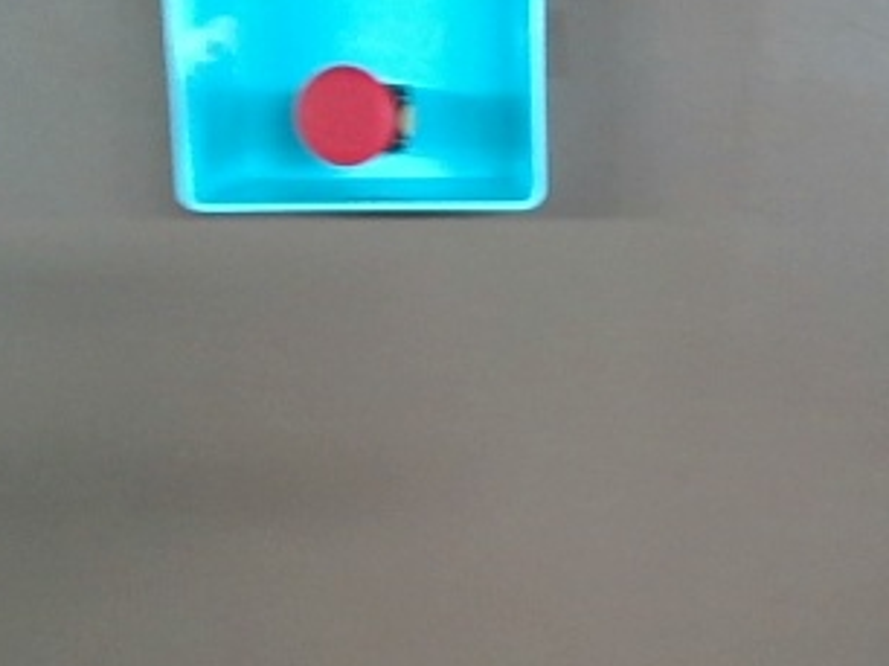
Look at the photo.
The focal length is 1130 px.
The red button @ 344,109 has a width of 3.9 cm.
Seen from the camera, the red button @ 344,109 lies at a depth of 43.3 cm.
